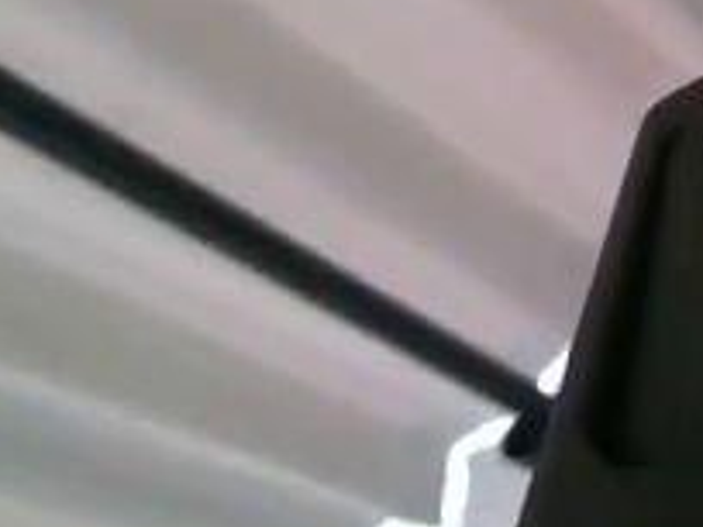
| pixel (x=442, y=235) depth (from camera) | 1.4 m |
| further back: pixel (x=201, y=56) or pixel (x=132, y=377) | Pixel (x=132, y=377) |
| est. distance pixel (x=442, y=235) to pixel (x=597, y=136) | 0.2 m |
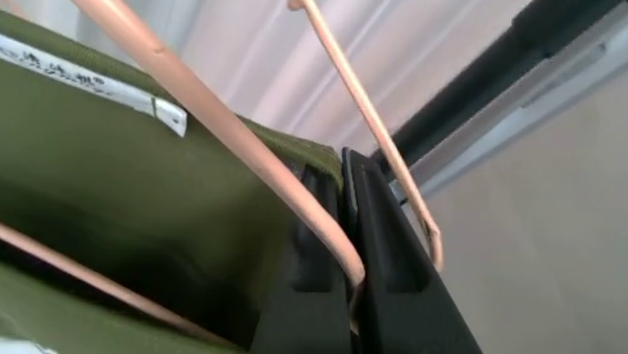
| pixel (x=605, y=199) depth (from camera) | 1.1 m |
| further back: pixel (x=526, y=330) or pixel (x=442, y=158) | Pixel (x=442, y=158) |
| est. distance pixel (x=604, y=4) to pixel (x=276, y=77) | 1.0 m |
